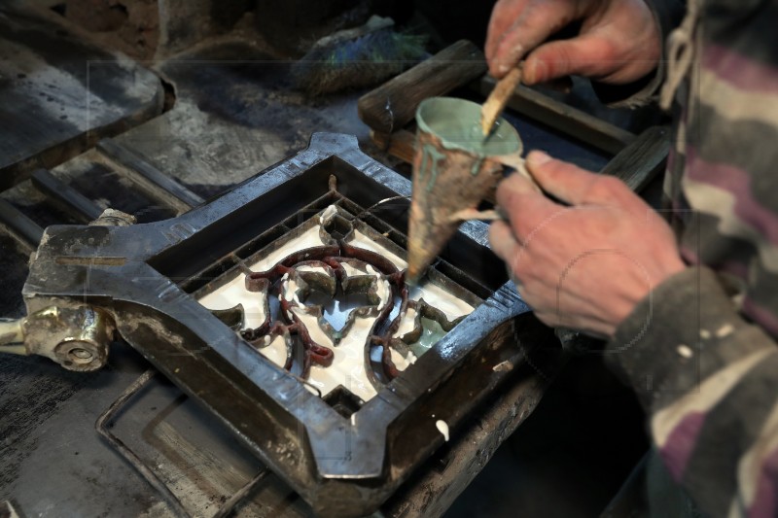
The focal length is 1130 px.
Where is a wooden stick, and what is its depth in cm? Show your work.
Location: (499, 99)
Edges: (481, 128), (520, 63)
Size in the image = √((520 − 481)² + (128 − 63)²) = 76 px
Actual size ≈ 5.7 cm
Depth = focal length × actual size ÷ size in the image = 1130 × 5.7 ÷ 76 = 84.8 cm
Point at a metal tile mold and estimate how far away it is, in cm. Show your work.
Location: (303, 285)
Edges: (43, 238), (506, 378)
Size in the image = √((506 − 43)² + (378 − 238)²) = 484 px
Actual size ≈ 40.6 cm
Depth = focal length × actual size ÷ size in the image = 1130 × 40.6 ÷ 484 = 94.8 cm
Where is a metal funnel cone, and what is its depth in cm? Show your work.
Location: (451, 173)
Edges: (412, 280), (475, 103)
Size in the image = √((475 − 412)² + (280 − 103)²) = 188 px
Actual size ≈ 14.1 cm
Depth = focal length × actual size ÷ size in the image = 1130 × 14.1 ÷ 188 = 84.8 cm
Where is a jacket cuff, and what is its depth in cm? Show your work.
Location: (677, 337)
Edges: (626, 380), (727, 296)
Size in the image = √((727 − 626)² + (380 − 296)²) = 131 px
Actual size ≈ 8.4 cm
Depth = focal length × actual size ÷ size in the image = 1130 × 8.4 ÷ 131 = 72.5 cm
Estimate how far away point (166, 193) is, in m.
1.223
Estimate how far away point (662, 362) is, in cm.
72.4
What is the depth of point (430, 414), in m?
0.886
